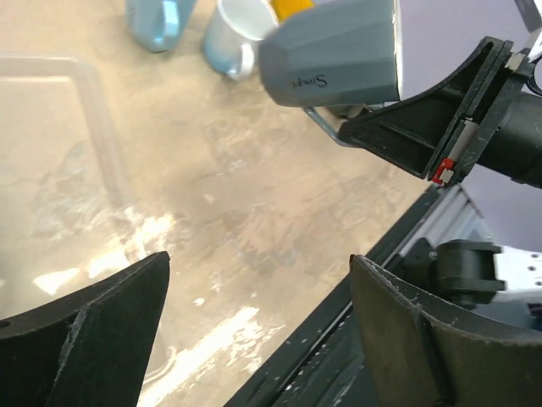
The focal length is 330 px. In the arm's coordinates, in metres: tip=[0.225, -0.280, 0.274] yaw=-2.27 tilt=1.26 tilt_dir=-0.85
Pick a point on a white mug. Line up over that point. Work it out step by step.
White mug: at (223, 44)
Going straight down, the gripper lands at: (164, 308)
Error right in the image ≈ 0.025 m
Error up in the image ≈ 0.344 m
Image right, in the arm's axes = (cos(yaw), sin(yaw)) = (cos(-2.27), sin(-2.27)) = (-0.644, -0.765)
Image up, in the arm's axes = (-sin(yaw), cos(yaw)) = (0.765, -0.644)
Move = error right × image right + error up × image up = 0.025 × (-0.644, -0.765) + 0.344 × (0.765, -0.644) = (0.247, -0.241) m
New position = tip + move = (0.225, -0.280) + (0.247, -0.241) = (0.472, -0.521) m
Distance to move = √(0.247² + (-0.241)²) = 0.345 m
Lined up before moving (within 0.02 m)? 0.345 ≥ 0.02, so no
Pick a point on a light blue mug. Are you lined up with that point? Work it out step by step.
Light blue mug: at (157, 21)
Going straight down, the gripper lands at: (164, 308)
Error right in the image ≈ -0.062 m
Error up in the image ≈ 0.325 m
Image right, in the arm's axes = (cos(yaw), sin(yaw)) = (cos(-2.27), sin(-2.27)) = (-0.644, -0.765)
Image up, in the arm's axes = (-sin(yaw), cos(yaw)) = (0.765, -0.644)
Move = error right × image right + error up × image up = -0.062 × (-0.644, -0.765) + 0.325 × (0.765, -0.644) = (0.289, -0.162) m
New position = tip + move = (0.225, -0.280) + (0.289, -0.162) = (0.514, -0.442) m
Distance to move = √(0.289² + (-0.162)²) = 0.331 m
Lined up (within 0.02 m)? 0.331 ≥ 0.02, so no
